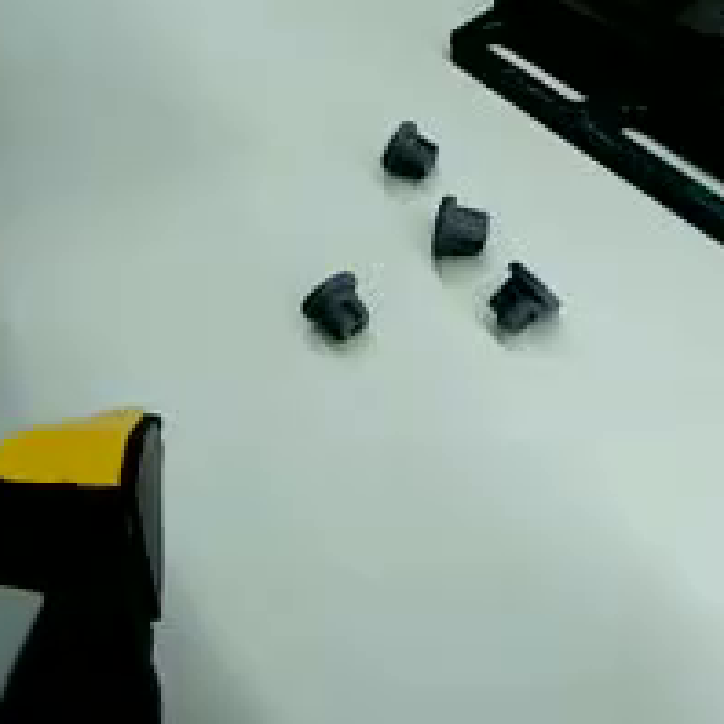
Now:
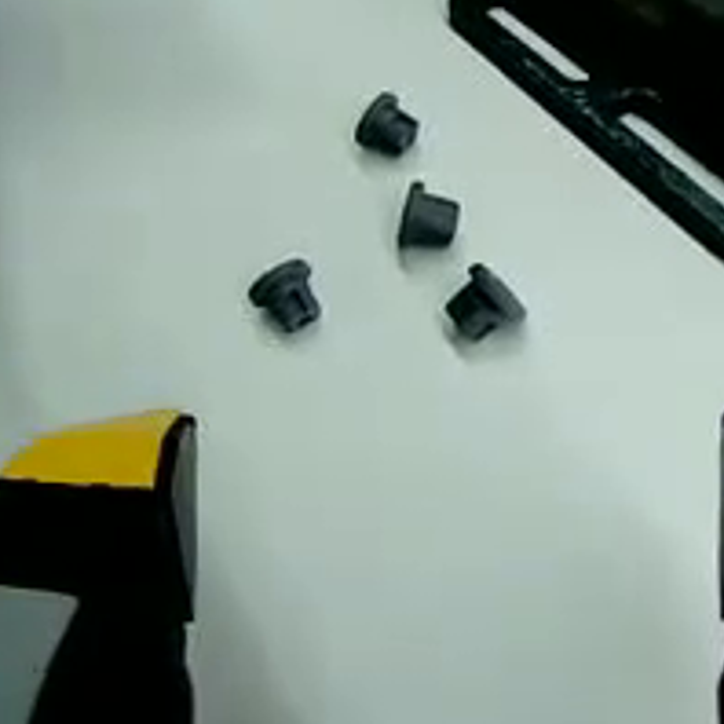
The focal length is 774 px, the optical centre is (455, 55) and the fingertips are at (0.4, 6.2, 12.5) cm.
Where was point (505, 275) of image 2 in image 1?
[537, 272]
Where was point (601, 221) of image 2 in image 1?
[614, 221]
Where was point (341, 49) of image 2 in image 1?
[352, 87]
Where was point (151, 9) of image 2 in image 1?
[145, 67]
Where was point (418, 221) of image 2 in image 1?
[451, 231]
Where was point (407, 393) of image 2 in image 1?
[451, 387]
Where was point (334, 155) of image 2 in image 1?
[360, 183]
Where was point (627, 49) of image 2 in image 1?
[619, 71]
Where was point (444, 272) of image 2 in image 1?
[477, 275]
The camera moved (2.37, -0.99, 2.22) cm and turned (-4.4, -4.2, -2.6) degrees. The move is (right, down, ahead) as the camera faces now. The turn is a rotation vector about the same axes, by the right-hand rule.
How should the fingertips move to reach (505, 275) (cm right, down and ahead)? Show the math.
Same point in image 1: (537, 272)
Lens distortion: small
With the camera's turn undone = (537, 272) rotated by (4.4, 4.2, 2.6) degrees = (584, 216)
Disparity in x = 584 - 505 = 79 px
Pixels from centre = 584 - 455 = 129 px
Depth = (focal length × move right - pixels from centre × move ahead) / disparity = (774 × 2.37 - 129 × 2.22) / 79 = (1834.38 - 286.38) / 79 = 1548 / 79 = 19.6 cm
Right of the camera ≈ 1.3 cm
Down from the camera ≈ 5.7 cm
Offset = (right, down, depth) - fingertips = (1.3, 5.7, 19.6) - (0.4, 6.2, 12.5) = (0.9, -0.5, 7.1) cm
If I closed now, would that point be between the fingertips? no
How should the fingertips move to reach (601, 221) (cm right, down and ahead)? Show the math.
Same point in image 1: (614, 221)
Lens distortion: small
With the camera's turn undone = (614, 221) rotated by (4.4, 4.2, 2.6) degrees = (665, 170)
Disparity in x = 665 - 601 = 64 px
Pixels from centre = 665 - 455 = 210 px
Depth = (focal length × move right - pixels from centre × move ahead) / disparity = (774 × 2.37 - 210 × 2.22) / 64 = (1834.38 - 466.2) / 64 = 1368.18 / 64 = 21.4 cm
Right of the camera ≈ 4.1 cm
Down from the camera ≈ 4.7 cm
Offset = (right, down, depth) - fingertips = (4.1, 4.7, 21.4) - (0.4, 6.2, 12.5) = (3.7, -1.5, 8.9) cm
If I closed now, would that point be between the fingertips? no
